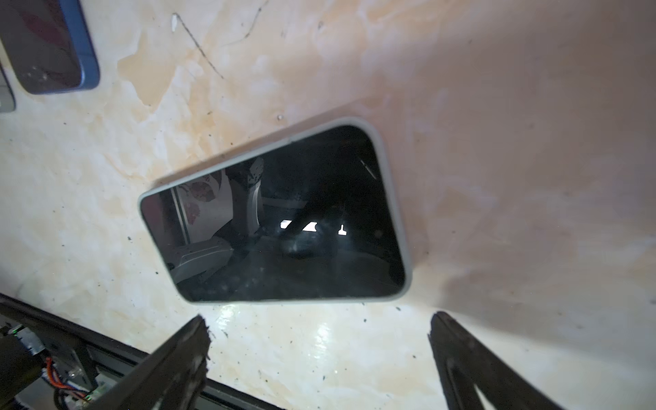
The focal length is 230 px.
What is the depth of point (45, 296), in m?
0.262
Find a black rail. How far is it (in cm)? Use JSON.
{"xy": [106, 349], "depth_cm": 24.9}
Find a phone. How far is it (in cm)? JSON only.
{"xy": [277, 219], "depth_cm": 10.8}
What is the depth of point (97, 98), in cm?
13.7
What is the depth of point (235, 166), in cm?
10.7
